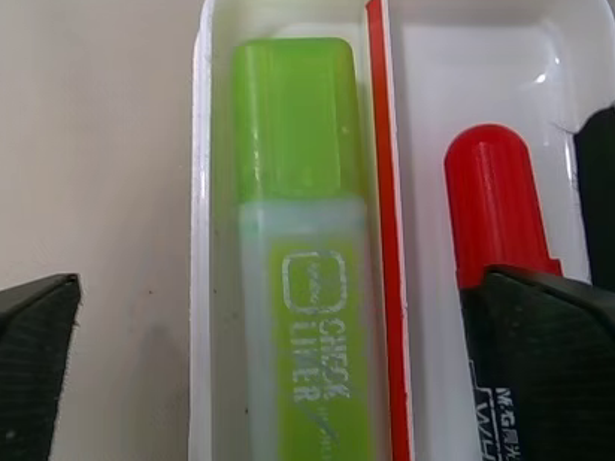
From the viewpoint of this shot, is the point at (275, 419) under 20 centimeters away? yes
What is the depth value of the point at (312, 394)? 10.9 centimeters
What depth does the camera see the point at (373, 249) at? 12.1 centimeters
